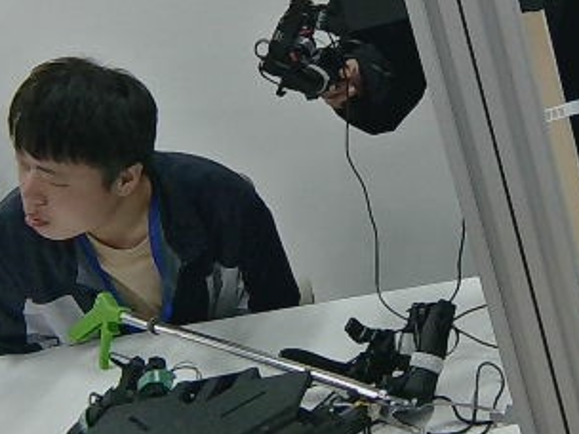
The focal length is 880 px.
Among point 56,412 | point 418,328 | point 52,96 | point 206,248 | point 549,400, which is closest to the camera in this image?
point 549,400

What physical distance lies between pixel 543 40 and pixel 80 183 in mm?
673

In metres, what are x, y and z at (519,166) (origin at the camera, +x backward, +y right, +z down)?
(-0.515, 0.137, -0.030)

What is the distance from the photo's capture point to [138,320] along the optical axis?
1.420 meters

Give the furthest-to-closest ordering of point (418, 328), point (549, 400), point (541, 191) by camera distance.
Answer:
point (418, 328) > point (549, 400) > point (541, 191)

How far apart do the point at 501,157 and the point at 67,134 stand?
2.759 feet

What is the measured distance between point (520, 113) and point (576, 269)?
0.347ft

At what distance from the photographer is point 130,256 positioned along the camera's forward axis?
4.881ft

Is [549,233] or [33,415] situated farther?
[33,415]

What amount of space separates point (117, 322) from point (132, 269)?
0.091 m

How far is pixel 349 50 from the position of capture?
1.380 m

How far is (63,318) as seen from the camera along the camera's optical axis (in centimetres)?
158.1

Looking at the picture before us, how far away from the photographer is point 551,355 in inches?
21.94

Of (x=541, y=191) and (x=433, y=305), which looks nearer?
(x=541, y=191)

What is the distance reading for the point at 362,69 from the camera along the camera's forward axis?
139.5 cm

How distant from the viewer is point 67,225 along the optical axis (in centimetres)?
134.1

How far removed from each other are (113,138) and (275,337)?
388 mm

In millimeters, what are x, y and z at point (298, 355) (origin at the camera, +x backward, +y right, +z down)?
(-1171, 13, 179)

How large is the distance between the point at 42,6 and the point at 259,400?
2.187 meters

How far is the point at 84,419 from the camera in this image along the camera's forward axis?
3.688 ft

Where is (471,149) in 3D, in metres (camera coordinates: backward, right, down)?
(-0.521, 0.109, -0.040)

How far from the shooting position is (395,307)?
133.0 centimetres

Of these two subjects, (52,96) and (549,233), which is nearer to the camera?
(549,233)
